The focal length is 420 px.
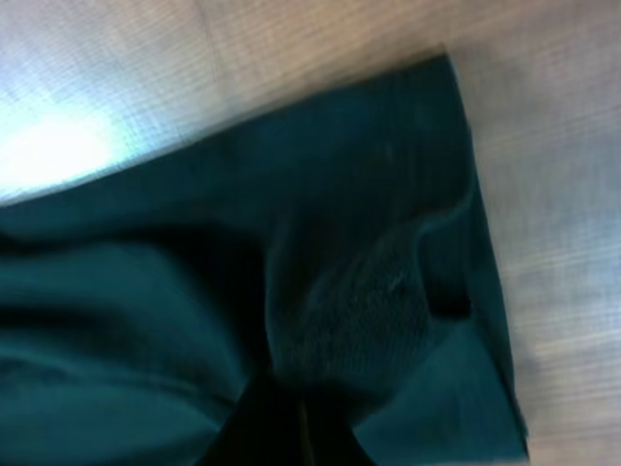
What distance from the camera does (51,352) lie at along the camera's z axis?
0.21 metres

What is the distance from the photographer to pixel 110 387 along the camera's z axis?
21.3 centimetres

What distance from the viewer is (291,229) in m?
0.17

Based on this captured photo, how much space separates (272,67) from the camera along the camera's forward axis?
16.0 centimetres

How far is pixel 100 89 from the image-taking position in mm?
176

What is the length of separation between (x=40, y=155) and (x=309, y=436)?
0.642 ft

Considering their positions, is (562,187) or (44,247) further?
(44,247)

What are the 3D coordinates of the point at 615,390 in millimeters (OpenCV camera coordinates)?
(120, 62, 173)

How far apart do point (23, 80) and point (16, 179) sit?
49 millimetres

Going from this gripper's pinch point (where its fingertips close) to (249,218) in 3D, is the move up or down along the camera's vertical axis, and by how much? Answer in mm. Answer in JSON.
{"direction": "up", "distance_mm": 41}

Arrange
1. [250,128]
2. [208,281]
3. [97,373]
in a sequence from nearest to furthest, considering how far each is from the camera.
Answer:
[250,128] → [208,281] → [97,373]

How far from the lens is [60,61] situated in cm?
17.6

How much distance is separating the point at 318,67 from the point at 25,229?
0.548 feet

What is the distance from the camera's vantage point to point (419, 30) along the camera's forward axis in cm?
14.7

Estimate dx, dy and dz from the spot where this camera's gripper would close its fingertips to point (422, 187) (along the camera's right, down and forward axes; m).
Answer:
(0.048, -0.052, 0.065)

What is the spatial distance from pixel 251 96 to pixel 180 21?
40 millimetres

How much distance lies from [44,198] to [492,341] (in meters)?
0.21

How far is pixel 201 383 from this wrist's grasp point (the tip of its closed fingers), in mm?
128

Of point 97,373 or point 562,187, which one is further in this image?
point 97,373

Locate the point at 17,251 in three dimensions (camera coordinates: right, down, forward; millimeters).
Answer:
(-153, 10, 208)

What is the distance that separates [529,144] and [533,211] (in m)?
0.03

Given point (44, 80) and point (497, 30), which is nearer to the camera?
point (497, 30)

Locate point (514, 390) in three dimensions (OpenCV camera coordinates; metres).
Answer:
(0.085, 0.066, 0.180)

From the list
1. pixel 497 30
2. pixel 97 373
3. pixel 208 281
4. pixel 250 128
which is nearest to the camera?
pixel 497 30

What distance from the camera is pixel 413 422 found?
184 mm

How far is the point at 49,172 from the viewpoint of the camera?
0.637ft

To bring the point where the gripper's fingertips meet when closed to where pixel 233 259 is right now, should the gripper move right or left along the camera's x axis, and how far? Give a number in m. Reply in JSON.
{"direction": "left", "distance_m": 0.028}
